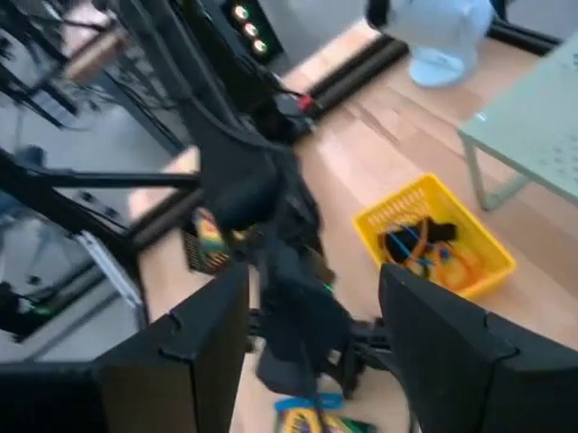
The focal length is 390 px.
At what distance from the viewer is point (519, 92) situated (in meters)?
0.38

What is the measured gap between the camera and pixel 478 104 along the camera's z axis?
22.43 inches

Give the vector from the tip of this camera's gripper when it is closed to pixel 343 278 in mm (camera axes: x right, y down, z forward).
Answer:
(63, 63, 405)

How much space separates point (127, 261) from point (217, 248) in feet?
0.73

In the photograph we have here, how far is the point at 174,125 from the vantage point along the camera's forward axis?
2160 mm

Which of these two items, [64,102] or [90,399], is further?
[64,102]

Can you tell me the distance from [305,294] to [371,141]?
0.42 m

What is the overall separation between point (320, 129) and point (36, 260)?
2.38 meters

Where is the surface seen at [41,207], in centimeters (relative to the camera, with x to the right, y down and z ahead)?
(-38.5, -1.4, 59.7)

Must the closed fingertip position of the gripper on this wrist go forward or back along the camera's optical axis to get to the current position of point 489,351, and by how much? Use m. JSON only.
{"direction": "back", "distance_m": 0.046}

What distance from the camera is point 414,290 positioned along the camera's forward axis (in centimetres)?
8.8

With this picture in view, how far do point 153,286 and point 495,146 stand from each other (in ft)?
1.82

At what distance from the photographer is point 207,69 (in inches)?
12.77

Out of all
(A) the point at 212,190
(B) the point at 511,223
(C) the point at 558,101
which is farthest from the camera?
(B) the point at 511,223

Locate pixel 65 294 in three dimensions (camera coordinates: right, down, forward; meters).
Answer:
(-0.434, 0.151, 0.748)

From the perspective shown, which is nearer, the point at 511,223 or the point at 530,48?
the point at 511,223

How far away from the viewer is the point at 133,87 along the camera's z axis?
1.81 meters

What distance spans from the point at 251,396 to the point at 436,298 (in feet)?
1.48

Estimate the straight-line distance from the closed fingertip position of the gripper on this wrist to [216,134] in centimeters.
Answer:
23.6

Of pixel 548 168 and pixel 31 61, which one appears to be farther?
pixel 31 61

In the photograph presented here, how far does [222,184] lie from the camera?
0.32 meters

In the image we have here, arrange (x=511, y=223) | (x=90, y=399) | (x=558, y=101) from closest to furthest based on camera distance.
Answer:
(x=90, y=399) < (x=558, y=101) < (x=511, y=223)

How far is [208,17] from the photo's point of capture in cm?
46.5

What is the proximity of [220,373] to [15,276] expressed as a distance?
2971 mm

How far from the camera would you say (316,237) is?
1.036ft

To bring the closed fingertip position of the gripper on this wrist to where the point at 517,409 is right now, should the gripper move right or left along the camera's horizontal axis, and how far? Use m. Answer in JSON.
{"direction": "right", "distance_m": 0.024}

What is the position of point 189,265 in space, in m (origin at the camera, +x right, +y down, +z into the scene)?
(-0.151, 0.074, 0.591)
